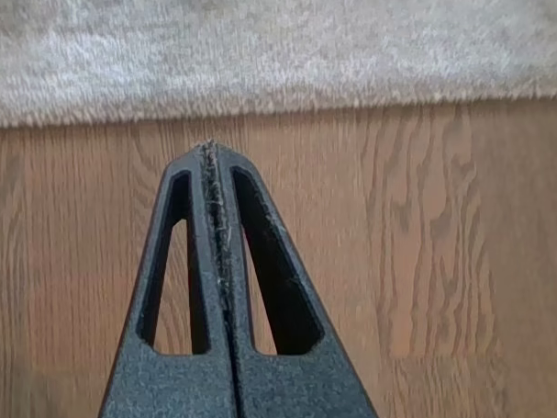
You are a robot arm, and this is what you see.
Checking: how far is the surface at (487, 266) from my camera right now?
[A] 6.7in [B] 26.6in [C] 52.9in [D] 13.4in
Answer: B
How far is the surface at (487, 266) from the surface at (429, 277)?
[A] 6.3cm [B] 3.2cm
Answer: A
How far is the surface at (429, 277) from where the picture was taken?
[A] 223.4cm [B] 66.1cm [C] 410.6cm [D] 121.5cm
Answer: B
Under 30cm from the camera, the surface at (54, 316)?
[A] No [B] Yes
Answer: A
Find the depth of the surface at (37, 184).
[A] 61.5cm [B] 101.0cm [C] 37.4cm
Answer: A
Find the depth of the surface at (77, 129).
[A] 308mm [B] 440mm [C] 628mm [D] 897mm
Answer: C
